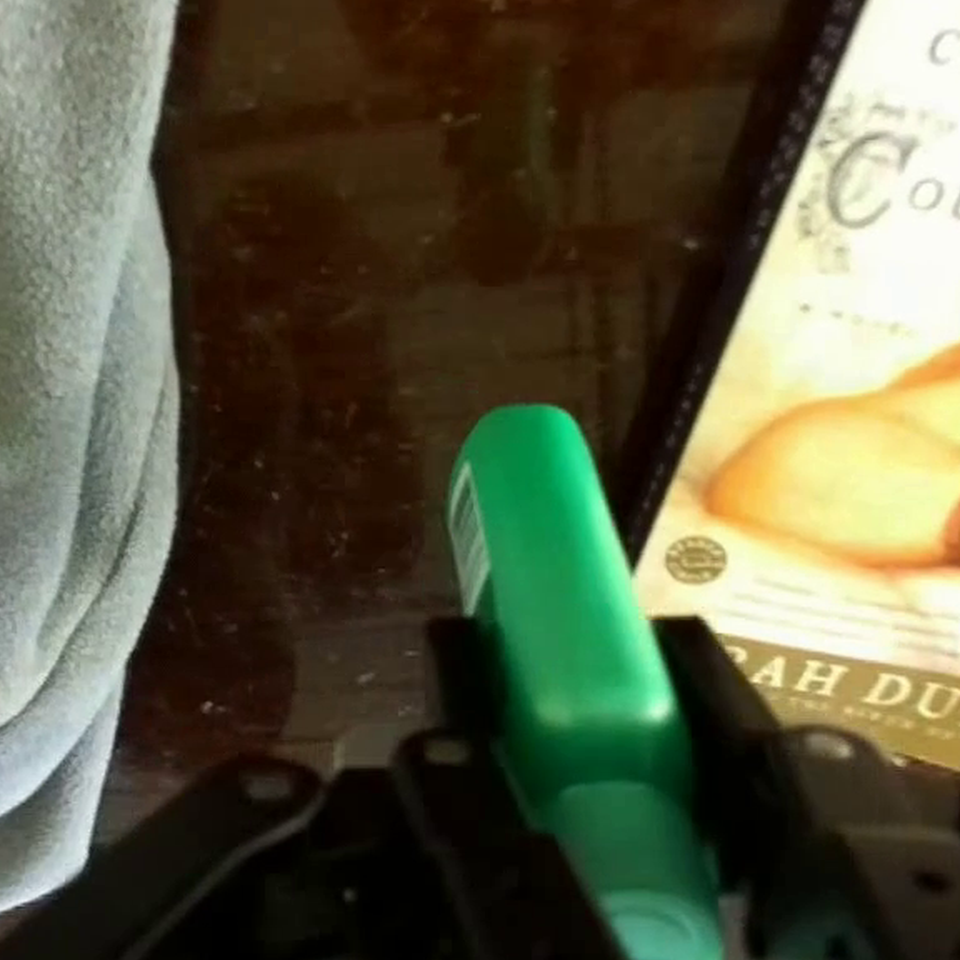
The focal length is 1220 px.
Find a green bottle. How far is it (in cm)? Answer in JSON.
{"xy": [592, 725], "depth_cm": 13.7}
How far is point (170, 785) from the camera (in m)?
0.355
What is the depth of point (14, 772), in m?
0.315
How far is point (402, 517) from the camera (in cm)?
28.9
